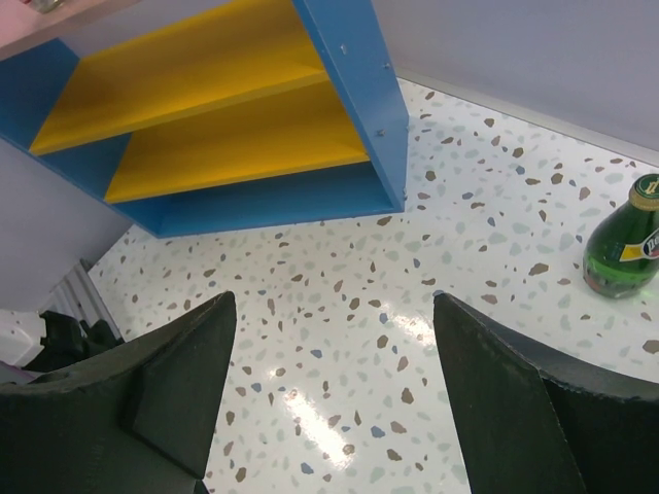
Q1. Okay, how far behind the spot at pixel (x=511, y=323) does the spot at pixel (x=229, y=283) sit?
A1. 20.2cm

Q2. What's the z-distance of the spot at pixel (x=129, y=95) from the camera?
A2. 55.2cm

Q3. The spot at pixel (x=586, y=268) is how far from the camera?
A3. 45.7cm

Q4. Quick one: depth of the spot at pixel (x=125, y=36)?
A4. 69.3cm

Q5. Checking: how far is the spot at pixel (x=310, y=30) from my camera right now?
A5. 36.4cm

